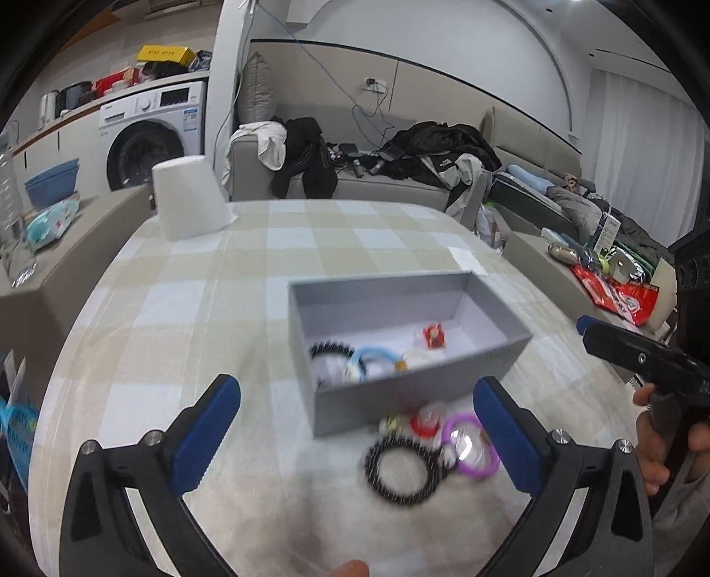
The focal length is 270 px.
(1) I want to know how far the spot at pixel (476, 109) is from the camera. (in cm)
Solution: Approximately 167.8 centimeters.
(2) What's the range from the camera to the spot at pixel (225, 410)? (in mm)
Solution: Approximately 92 millimeters.
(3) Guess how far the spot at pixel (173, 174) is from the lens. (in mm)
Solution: Approximately 299 millimeters.
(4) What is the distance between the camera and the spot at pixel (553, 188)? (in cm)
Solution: Approximately 158.8 centimeters.
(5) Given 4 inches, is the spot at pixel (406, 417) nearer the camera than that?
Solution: No.
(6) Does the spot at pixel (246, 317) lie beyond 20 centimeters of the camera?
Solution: Yes.
